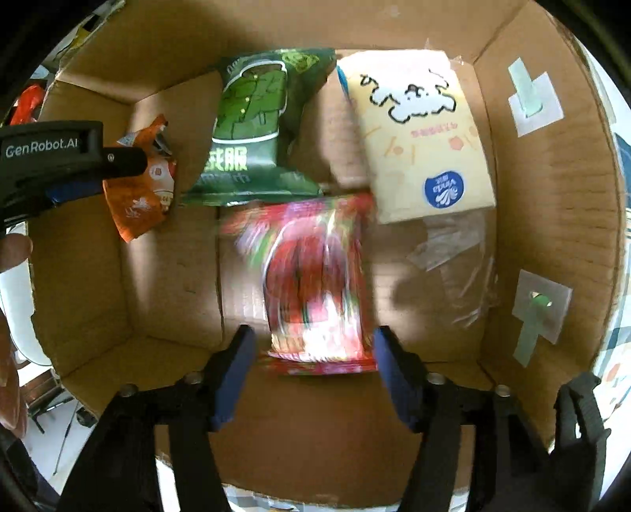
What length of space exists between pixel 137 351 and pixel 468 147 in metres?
0.272

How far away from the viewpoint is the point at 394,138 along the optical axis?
0.301 feet

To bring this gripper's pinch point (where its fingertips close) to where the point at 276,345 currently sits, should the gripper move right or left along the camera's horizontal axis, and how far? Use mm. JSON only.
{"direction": "left", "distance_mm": 23}

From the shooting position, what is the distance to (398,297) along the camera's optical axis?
0.488 feet

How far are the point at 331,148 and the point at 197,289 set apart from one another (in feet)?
0.456

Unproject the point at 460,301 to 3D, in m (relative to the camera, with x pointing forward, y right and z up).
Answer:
(0.143, 0.100, -0.023)

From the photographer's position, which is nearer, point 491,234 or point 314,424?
point 314,424

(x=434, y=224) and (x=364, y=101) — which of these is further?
(x=434, y=224)

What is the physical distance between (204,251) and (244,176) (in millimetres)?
79

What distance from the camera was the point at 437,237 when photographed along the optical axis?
0.139 meters

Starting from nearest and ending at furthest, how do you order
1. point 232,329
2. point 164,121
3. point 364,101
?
point 364,101 < point 164,121 < point 232,329

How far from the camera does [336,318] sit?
12.7 cm

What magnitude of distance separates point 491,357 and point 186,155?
26.9 centimetres

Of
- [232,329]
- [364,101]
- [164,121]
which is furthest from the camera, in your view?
[232,329]

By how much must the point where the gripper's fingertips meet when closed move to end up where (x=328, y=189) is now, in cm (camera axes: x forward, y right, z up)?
(1.6, 0.8, 8.5)

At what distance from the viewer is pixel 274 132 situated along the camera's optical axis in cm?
10.0

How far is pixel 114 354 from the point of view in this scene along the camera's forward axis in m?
0.152

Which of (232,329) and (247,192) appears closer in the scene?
(247,192)

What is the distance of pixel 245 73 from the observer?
10.2cm

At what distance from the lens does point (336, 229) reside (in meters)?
0.122

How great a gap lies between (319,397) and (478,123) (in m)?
0.214

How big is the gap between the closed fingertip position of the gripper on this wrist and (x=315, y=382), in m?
0.042

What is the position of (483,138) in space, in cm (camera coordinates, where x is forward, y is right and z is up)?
(12.2, 12.0, 9.1)

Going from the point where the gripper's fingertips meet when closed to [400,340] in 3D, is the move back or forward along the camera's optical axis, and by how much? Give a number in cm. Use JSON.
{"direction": "forward", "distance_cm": 2.4}

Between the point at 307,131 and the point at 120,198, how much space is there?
0.131m

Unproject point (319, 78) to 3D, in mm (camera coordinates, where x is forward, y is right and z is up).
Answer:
(123, 4, 123)

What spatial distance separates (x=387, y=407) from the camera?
0.388 feet
